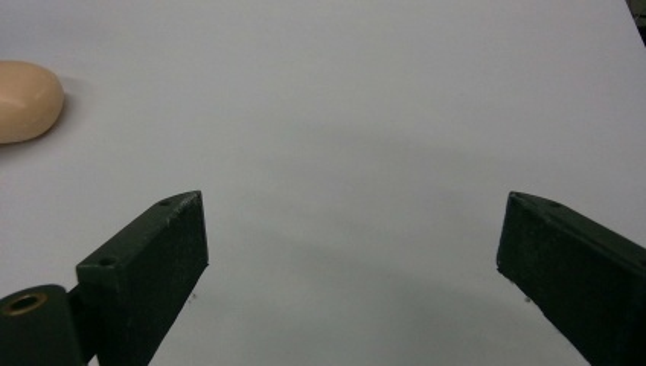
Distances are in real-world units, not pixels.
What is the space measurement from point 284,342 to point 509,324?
0.266 feet

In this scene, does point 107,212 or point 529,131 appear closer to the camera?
point 107,212

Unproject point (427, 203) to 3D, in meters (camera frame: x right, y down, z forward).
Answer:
(0.047, 0.009, 0.147)

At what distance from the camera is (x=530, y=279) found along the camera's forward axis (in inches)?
3.15

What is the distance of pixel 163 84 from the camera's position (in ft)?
0.643

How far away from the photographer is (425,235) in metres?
0.139

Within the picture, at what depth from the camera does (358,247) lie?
13.6 centimetres

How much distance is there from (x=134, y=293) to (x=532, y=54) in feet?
0.810

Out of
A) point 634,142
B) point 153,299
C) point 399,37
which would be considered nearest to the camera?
point 153,299

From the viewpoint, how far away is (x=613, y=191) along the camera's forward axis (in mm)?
150

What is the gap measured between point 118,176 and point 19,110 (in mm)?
58

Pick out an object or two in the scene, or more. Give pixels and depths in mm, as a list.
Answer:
- soap (26, 99): 161 mm

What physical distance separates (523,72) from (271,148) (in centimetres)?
15.8

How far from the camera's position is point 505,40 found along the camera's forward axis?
218 millimetres

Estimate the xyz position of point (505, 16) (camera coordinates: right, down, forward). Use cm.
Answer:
(13.1, -11.9, 23.5)

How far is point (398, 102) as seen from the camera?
0.185 metres

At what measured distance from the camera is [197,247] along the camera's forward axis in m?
0.086

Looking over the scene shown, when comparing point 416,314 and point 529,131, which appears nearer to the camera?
point 416,314
